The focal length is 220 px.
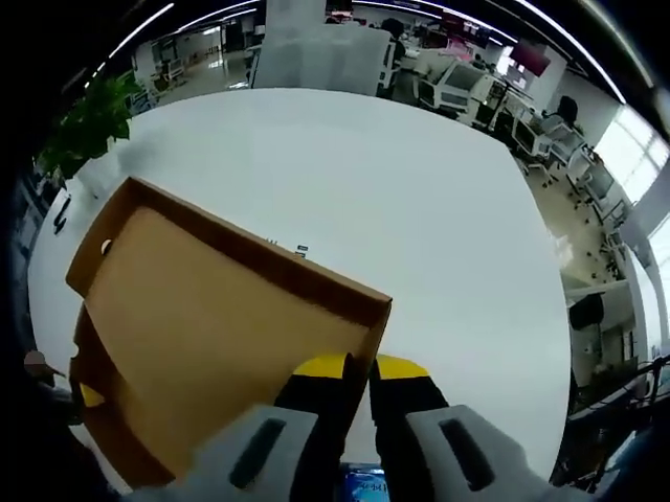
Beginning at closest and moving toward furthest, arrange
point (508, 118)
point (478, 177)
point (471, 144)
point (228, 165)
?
point (228, 165) < point (478, 177) < point (471, 144) < point (508, 118)

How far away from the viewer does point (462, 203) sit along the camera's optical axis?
13.69 inches

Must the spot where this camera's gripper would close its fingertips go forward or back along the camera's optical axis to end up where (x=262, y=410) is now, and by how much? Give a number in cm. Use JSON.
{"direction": "back", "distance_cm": 7.4}

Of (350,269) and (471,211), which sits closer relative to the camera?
(350,269)

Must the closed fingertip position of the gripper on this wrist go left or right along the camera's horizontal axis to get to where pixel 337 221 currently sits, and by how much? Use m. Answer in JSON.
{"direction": "left", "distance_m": 0.028}

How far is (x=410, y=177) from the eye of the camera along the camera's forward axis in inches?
14.24

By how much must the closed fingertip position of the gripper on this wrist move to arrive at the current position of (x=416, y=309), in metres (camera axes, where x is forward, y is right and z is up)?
(0.120, 0.066, -0.009)

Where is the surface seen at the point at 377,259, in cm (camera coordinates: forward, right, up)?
(27.4, 3.4, -0.6)

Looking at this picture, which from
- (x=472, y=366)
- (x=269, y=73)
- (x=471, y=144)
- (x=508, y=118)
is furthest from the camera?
(x=508, y=118)

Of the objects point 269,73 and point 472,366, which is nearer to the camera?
point 472,366

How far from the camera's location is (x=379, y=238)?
0.951 ft

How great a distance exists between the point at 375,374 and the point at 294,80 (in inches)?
33.25

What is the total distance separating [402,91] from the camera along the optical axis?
1.877m

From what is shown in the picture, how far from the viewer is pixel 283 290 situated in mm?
140

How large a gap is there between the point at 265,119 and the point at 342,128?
0.195 meters

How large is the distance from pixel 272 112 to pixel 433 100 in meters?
1.850

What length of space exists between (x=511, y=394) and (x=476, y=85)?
2472 millimetres

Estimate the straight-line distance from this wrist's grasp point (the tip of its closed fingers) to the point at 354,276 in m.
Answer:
0.135

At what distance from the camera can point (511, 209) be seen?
14.48 inches

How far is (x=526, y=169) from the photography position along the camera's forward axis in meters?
1.935

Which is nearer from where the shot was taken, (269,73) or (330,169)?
(330,169)

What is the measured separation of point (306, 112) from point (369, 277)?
0.449 m

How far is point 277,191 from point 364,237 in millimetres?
151

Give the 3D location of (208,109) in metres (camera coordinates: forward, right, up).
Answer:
(0.479, -0.453, 0.467)

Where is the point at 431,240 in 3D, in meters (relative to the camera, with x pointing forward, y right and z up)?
(0.299, 0.116, 0.021)

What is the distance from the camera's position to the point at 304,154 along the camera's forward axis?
0.364 m

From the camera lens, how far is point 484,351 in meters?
0.225
